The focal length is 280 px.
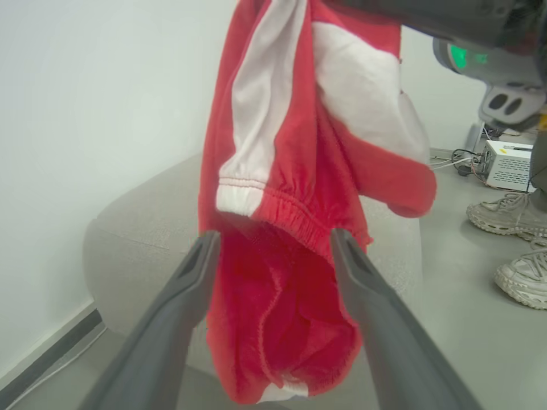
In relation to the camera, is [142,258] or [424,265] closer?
[142,258]

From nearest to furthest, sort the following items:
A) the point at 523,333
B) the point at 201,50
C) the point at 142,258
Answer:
the point at 142,258 < the point at 523,333 < the point at 201,50

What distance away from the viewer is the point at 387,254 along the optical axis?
1.138 feet

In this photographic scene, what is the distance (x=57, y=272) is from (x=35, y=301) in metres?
0.063

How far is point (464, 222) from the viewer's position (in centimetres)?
94.8

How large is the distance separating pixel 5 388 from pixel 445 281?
998mm

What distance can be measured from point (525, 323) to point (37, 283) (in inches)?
40.58

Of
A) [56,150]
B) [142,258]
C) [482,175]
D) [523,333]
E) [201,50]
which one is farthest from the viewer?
[482,175]

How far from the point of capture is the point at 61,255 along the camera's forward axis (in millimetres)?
568

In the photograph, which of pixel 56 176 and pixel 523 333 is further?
pixel 523 333

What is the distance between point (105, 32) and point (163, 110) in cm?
21.6

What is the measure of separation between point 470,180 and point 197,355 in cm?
129.0

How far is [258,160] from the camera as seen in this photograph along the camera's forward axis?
0.119m

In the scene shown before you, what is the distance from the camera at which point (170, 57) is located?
2.219ft

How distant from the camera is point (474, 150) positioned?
1258 mm

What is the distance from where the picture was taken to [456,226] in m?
0.935

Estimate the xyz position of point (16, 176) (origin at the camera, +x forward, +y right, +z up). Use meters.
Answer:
(0.453, -0.424, 0.046)

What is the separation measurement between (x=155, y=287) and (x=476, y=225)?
99.5 cm

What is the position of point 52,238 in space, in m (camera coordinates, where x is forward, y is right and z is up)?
(0.539, -0.428, -0.065)

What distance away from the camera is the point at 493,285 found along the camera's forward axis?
27.98 inches

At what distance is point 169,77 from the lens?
69.6cm

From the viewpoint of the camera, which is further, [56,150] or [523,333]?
[523,333]

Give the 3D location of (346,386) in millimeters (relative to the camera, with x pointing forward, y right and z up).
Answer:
(340, 89, -220)
